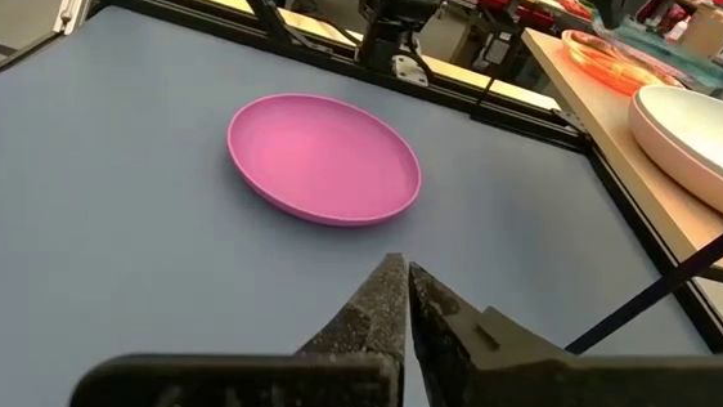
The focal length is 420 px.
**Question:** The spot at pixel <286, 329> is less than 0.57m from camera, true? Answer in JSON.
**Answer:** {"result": true}

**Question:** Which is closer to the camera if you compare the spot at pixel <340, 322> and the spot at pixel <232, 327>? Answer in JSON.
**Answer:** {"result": "spot at pixel <340, 322>"}

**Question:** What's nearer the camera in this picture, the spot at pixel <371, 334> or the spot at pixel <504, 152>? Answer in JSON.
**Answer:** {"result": "spot at pixel <371, 334>"}

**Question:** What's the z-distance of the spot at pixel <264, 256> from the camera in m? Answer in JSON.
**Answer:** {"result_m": 0.322}

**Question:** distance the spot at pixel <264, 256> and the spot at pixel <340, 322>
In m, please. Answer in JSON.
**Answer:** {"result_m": 0.263}

